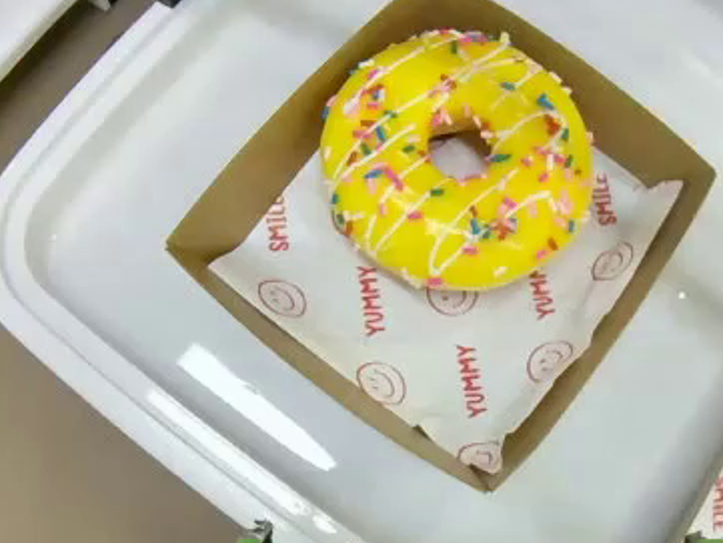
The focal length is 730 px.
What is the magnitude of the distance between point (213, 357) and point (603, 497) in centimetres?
14.4

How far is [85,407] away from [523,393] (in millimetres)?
157

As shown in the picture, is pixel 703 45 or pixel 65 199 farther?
pixel 703 45

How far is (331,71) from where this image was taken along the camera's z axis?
9.66 inches

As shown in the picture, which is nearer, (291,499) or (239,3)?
(291,499)

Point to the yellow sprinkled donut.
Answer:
[455,157]

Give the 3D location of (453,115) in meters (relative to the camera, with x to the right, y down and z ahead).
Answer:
(0.031, -0.054, 0.244)

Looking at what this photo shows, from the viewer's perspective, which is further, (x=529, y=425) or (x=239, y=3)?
(x=239, y=3)

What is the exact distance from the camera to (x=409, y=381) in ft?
0.794

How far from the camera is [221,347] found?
0.803 ft

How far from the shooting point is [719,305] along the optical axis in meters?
0.254

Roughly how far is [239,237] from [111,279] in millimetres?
49

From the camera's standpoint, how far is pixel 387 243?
22.9 cm

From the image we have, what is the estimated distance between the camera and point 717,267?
258 millimetres

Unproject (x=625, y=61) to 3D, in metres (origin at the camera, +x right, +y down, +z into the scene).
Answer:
(0.107, -0.089, 0.280)

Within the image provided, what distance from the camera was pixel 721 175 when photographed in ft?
0.879

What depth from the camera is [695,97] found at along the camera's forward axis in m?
0.276

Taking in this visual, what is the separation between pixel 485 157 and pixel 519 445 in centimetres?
10.6
